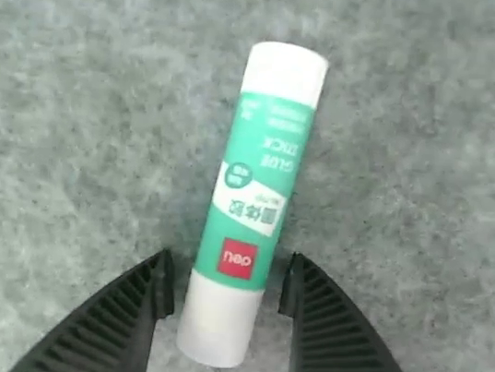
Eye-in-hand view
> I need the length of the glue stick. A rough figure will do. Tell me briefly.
The estimated length of the glue stick is 9 cm.
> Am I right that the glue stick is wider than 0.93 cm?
Yes
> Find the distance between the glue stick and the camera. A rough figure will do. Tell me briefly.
From the viewpoint of this photo, the glue stick is 11 cm away.
